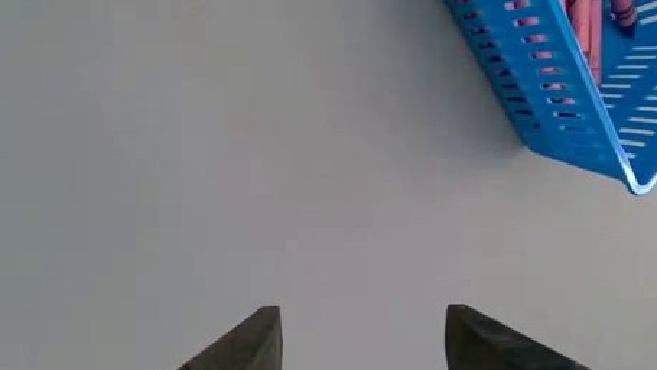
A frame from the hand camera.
Relative to the end effector, the blue tray at pixel (588,77) falls on the right.
Depth-wise, along the approach, the blue tray at pixel (588,77) lies in front of the fingers by 74 millimeters.
